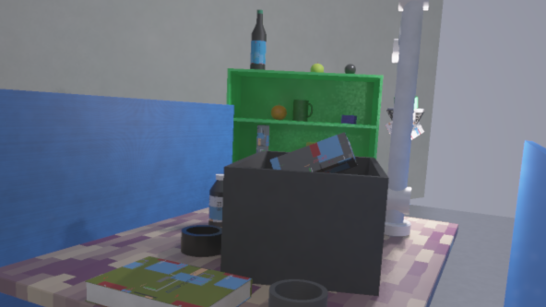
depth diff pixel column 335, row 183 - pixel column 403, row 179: -43.7 centimetres
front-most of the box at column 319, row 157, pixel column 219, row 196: the box at column 319, row 157
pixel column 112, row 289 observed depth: 71.8 centimetres
